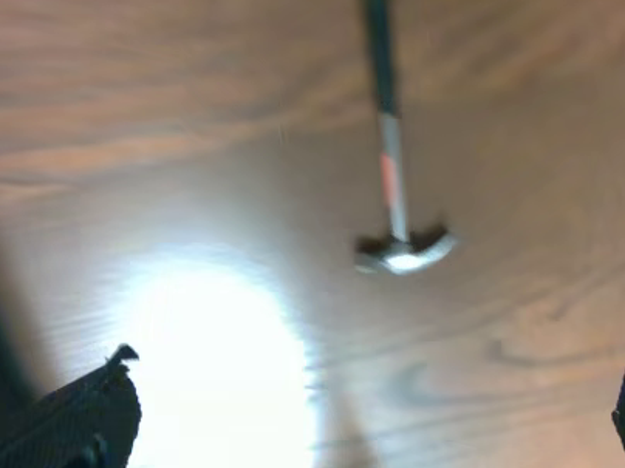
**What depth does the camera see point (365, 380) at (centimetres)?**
36 cm.

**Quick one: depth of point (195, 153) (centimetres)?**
31 cm.

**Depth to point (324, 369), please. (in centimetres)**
36 cm.

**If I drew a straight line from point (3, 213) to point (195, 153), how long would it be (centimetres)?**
11 cm.

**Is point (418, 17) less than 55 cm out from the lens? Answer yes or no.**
Yes.

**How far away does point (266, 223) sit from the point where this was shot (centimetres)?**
32 cm.

